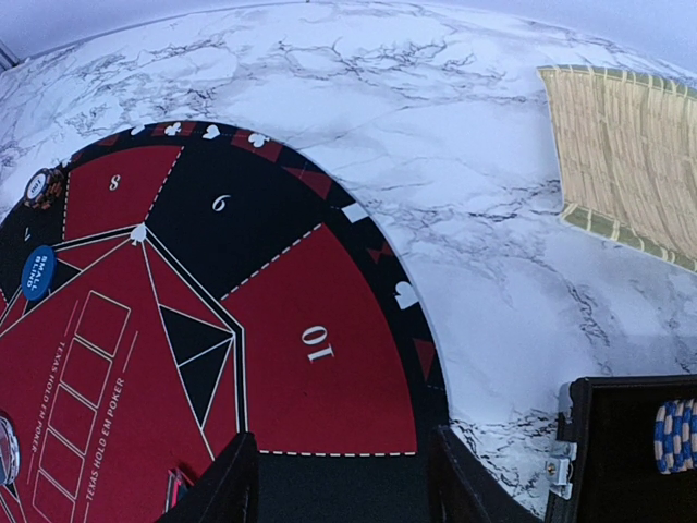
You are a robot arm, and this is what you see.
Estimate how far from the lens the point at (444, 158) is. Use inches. 9.1 in.
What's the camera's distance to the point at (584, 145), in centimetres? 19.4 cm.
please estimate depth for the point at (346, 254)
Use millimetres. 214 mm.
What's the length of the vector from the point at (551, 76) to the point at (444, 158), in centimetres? 10.1 cm.
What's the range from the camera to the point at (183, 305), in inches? 8.6 in.
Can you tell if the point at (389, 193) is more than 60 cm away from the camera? Nope.
